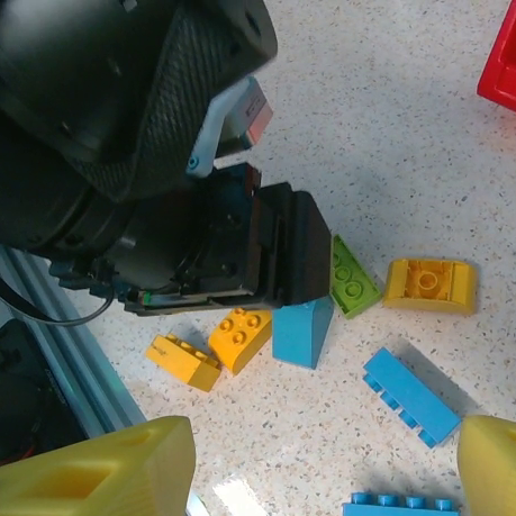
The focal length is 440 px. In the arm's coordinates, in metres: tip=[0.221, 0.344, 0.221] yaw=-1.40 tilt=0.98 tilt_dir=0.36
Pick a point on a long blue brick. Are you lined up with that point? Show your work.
Long blue brick: pixel (410, 395)
Spot straight below the gripper: (419, 484)
Gap right in the image ≈ 0.003 m
Gap up in the image ≈ 0.047 m
Image right, in the arm's axes = (cos(yaw), sin(yaw)) = (cos(-1.40), sin(-1.40)) = (0.170, -0.985)
Image up, in the arm's axes = (-sin(yaw), cos(yaw)) = (0.985, 0.170)
Move = gap right · image right + gap up · image up = 0.003 · (0.170, -0.985) + 0.047 · (0.985, 0.170) = (0.047, 0.005) m
Goal = tip + move = (0.221, 0.344) + (0.047, 0.005) = (0.268, 0.349) m
Length of the move = √(0.047² + 0.005²) = 0.047 m
Lined up (within 0.02 m)? 0.047 ≥ 0.02, so no
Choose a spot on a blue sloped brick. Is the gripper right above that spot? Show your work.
Blue sloped brick: pixel (301, 329)
Spot straight below the gripper: (419, 484)
Gap right in the image ≈ -0.068 m
Gap up in the image ≈ 0.097 m
Image right, in the arm's axes = (cos(yaw), sin(yaw)) = (cos(-1.40), sin(-1.40)) = (0.170, -0.985)
Image up, in the arm's axes = (-sin(yaw), cos(yaw)) = (0.985, 0.170)
Move = gap right · image right + gap up · image up = -0.068 · (0.170, -0.985) + 0.097 · (0.985, 0.170) = (0.084, 0.083) m
Goal = tip + move = (0.221, 0.344) + (0.084, 0.083) = (0.305, 0.427) m
Length of the move = √(0.084² + 0.083²) = 0.118 m
Lined up (within 0.02 m)? 0.118 ≥ 0.02, so no
